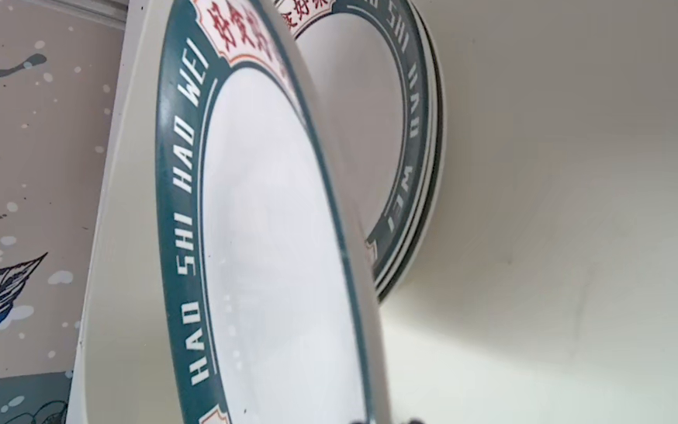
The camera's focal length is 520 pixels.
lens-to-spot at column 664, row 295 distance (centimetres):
15
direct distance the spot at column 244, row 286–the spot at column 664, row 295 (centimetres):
14
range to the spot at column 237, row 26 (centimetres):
14
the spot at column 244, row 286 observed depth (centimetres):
19
